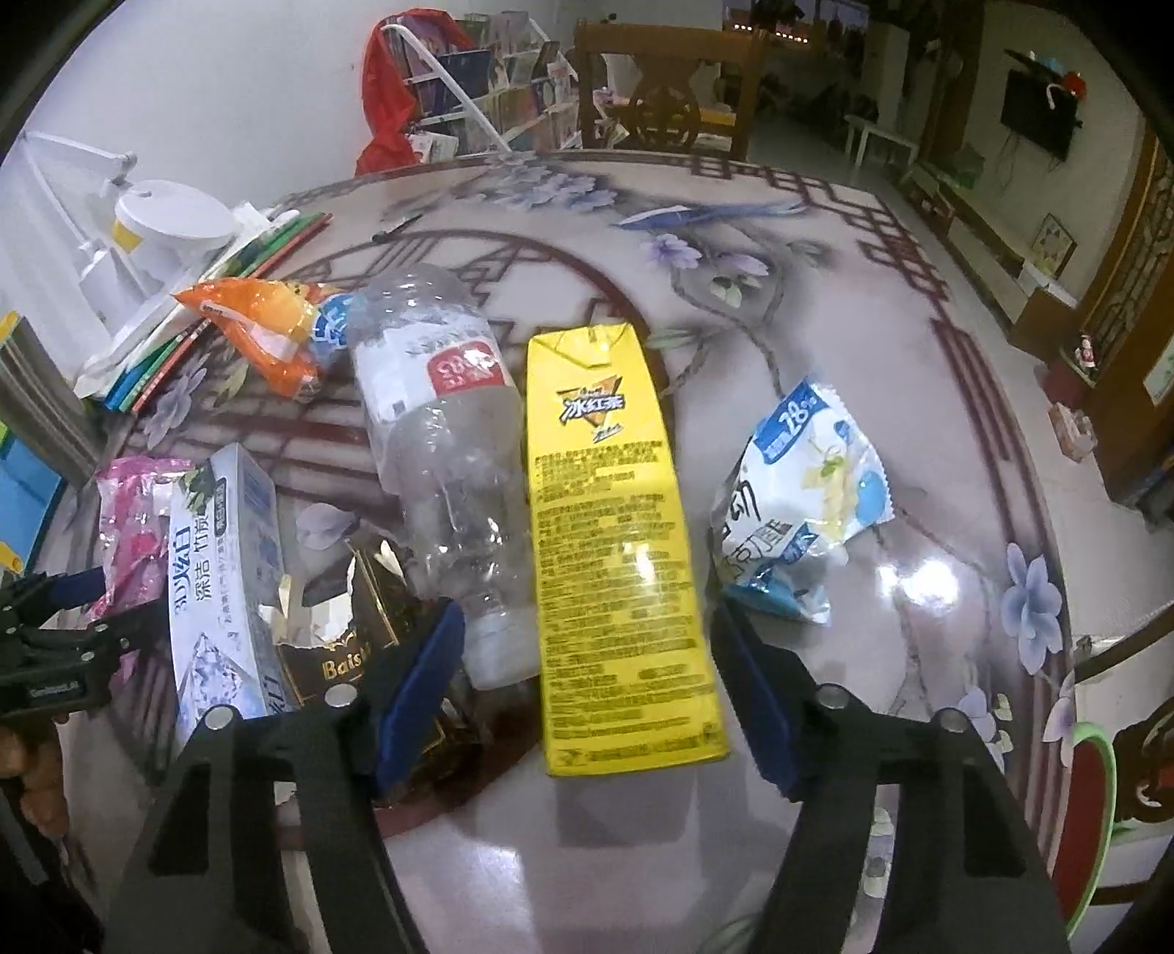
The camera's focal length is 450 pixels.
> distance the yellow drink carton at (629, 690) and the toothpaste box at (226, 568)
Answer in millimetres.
Around 149 millimetres, point to point.
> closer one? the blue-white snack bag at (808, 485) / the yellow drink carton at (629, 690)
It's the yellow drink carton.
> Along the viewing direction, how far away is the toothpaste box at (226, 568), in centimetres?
12.6 centimetres, roughly.
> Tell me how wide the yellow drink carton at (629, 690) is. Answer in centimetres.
Looks like 3.5 centimetres.
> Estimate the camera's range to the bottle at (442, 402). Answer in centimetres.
Looks like 14.0 centimetres.
